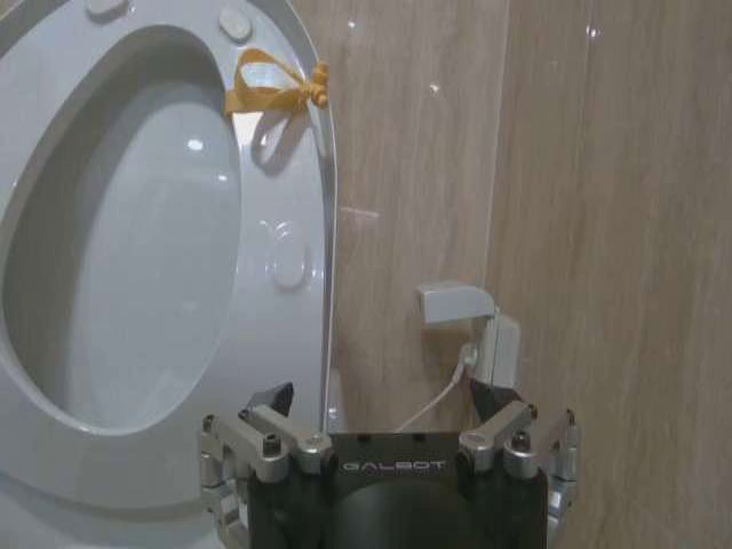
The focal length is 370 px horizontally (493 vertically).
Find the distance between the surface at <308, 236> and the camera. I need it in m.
0.336 meters.
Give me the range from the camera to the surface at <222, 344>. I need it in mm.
319 millimeters.
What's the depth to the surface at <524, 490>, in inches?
4.7 inches.
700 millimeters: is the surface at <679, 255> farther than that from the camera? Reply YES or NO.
NO.
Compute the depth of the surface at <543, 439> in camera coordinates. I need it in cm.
12.9 centimeters.
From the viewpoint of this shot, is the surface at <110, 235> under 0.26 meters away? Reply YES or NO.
NO.
